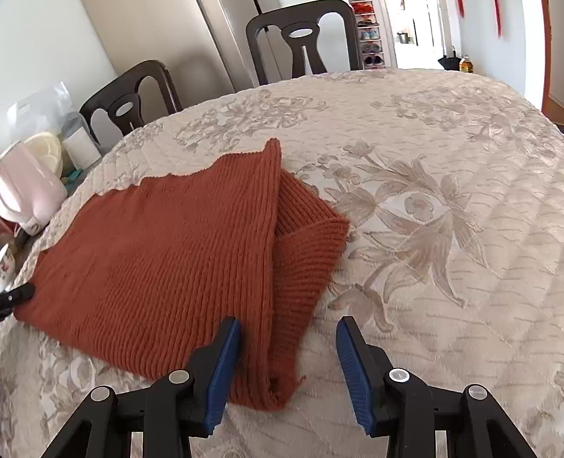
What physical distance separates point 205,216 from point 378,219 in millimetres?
118

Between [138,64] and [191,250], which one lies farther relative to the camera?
[138,64]

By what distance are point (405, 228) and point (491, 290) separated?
2.53 inches

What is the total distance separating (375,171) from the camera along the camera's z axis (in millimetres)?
200

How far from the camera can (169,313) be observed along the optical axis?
0.139 metres

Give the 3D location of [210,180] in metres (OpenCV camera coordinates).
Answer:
(-0.062, -0.043, 0.230)

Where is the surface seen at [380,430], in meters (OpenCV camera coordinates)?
(0.028, 0.055, 0.057)

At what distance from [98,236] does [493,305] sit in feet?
1.095

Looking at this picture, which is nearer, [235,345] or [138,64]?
[235,345]

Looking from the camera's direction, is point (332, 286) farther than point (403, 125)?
No

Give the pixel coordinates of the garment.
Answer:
(178, 260)

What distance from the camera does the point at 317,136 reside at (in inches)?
10.41

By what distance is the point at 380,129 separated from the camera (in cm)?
24.6

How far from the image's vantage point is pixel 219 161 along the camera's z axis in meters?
0.246

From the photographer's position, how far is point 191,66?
3.011 feet

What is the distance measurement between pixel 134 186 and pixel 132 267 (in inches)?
6.20

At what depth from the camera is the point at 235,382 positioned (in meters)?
0.102

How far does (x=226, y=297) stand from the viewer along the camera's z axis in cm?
13.2
